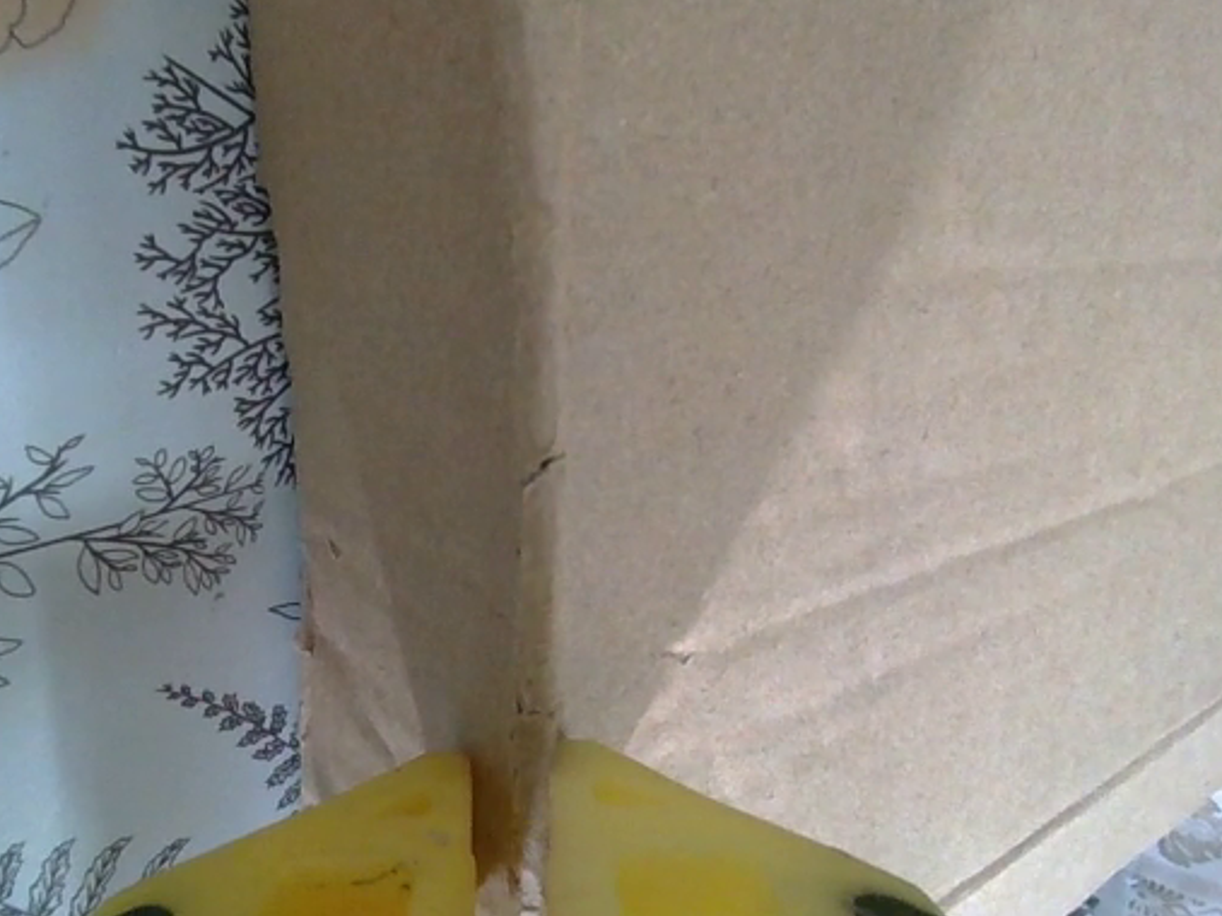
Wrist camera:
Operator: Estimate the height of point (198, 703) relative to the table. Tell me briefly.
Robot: Relative to the table, the height of point (198, 703) is 0.0 inches.
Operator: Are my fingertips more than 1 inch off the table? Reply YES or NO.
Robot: YES
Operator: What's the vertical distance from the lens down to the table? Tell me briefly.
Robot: The camera is 4.0 inches above the table.
